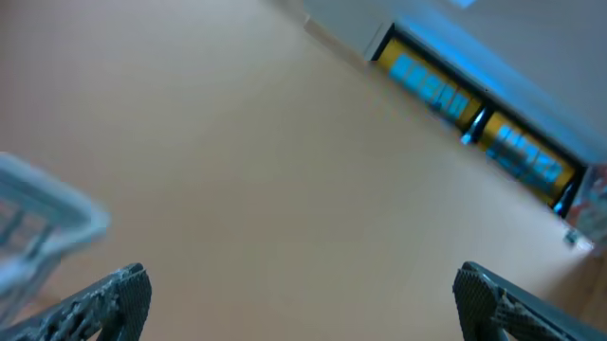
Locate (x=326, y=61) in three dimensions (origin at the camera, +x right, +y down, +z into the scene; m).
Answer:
(0.050, -0.256, 0.714)

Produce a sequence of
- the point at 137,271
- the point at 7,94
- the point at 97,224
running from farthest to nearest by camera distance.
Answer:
1. the point at 7,94
2. the point at 97,224
3. the point at 137,271

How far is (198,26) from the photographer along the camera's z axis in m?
0.648

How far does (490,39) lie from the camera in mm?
1186

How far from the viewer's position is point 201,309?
2.098 feet

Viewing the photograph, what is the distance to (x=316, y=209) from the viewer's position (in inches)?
27.63

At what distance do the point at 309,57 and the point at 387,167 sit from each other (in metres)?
0.319

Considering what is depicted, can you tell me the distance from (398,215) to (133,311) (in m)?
0.730

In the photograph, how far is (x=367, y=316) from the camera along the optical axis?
727 millimetres

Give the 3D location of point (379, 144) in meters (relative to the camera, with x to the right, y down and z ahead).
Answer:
(0.181, -0.065, 0.747)

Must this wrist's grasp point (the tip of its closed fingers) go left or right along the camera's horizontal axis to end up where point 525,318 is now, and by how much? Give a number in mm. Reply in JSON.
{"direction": "right", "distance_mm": 49}

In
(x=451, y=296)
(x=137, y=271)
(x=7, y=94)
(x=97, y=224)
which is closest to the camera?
(x=137, y=271)

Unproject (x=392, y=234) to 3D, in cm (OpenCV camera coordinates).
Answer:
(21.3, 15.4, 75.1)

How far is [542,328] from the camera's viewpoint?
0.202 ft

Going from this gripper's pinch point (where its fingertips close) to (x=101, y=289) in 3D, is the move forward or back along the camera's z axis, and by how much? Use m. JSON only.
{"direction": "back", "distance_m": 0.021}

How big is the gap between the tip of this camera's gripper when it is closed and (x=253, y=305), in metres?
0.633

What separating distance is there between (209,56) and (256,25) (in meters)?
0.127

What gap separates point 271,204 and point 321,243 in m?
0.148

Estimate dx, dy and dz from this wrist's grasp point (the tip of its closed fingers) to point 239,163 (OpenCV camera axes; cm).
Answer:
(-14.0, -5.1, 56.6)

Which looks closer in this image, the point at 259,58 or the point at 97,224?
the point at 97,224

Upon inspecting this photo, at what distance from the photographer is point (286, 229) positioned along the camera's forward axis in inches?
26.84

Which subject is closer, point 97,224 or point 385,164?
point 97,224

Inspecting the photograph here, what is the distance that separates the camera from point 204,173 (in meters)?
0.642

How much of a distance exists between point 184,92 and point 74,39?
0.227 m

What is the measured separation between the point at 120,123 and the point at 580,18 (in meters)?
1.249

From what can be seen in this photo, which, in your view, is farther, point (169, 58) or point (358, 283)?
point (358, 283)

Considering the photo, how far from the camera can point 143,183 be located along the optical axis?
24.09 inches
